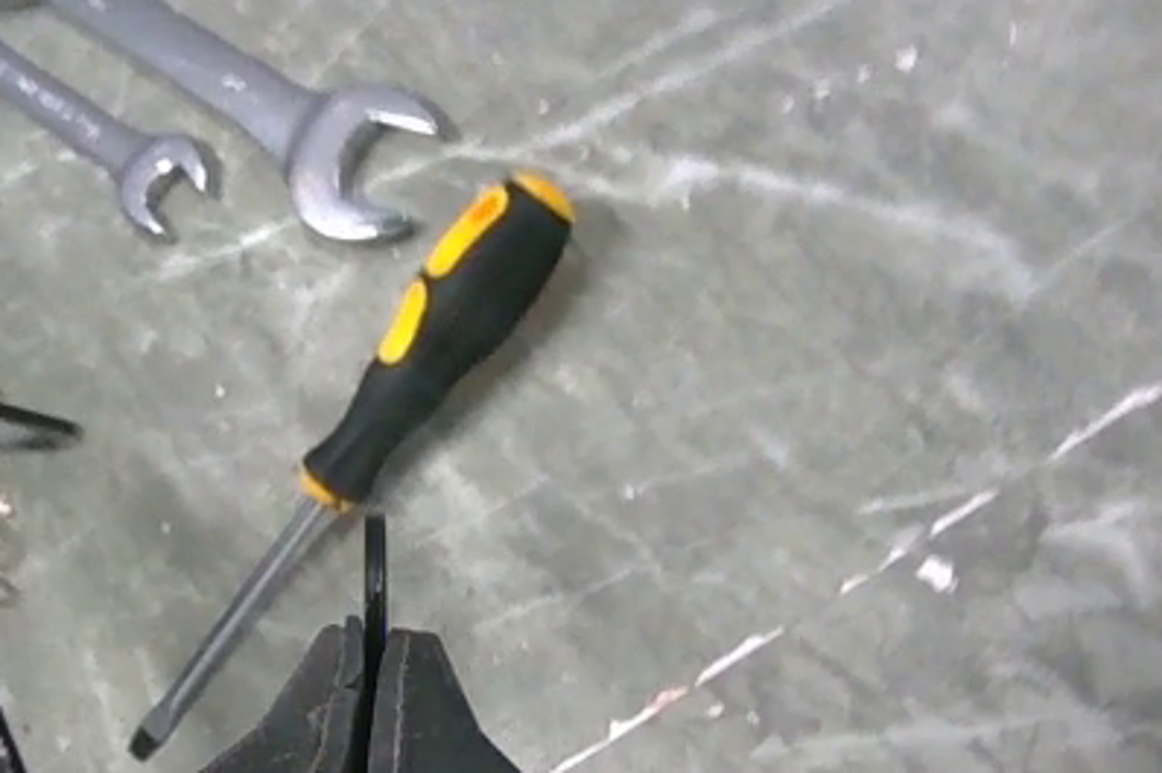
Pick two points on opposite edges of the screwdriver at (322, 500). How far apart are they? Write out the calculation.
Actual span ~ 20.1 cm
Endpoints: (140, 756), (551, 182)
Span in pixels = sqrt((551 - 140)**2 + (756 - 182)**2) = 706 px
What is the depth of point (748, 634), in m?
0.308
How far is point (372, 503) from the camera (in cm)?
35.6
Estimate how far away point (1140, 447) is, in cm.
27.8
